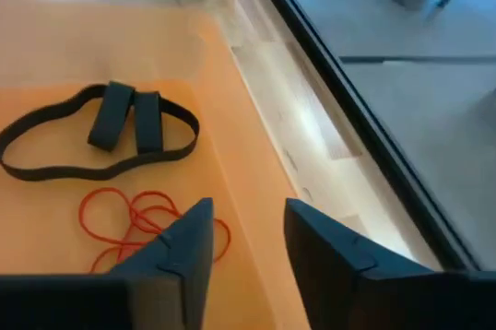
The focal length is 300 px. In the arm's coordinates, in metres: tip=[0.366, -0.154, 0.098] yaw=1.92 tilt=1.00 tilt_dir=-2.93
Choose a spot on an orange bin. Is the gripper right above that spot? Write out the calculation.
Orange bin: pixel (26, 50)
Spot straight below the gripper: (207, 285)
Gap right in the picture ≈ -0.150 m
Gap up in the picture ≈ 0.147 m
Picture right, in the arm's axes = (cos(yaw), sin(yaw)) = (cos(1.92), sin(1.92)) = (-0.342, 0.940)
Picture up, in the arm's axes = (-sin(yaw), cos(yaw)) = (-0.940, -0.342)
Move = gap right × picture right + gap up × picture up = -0.150 × (-0.342, 0.940) + 0.147 × (-0.940, -0.342) = (-0.087, -0.191) m
Target = tip + move = (0.366, -0.154) + (-0.087, -0.191) = (0.279, -0.345) m
Length of the move = √((-0.087)² + (-0.191)²) = 0.210 m
Lined up (within 0.02 m)? 0.210 ≥ 0.02, so no
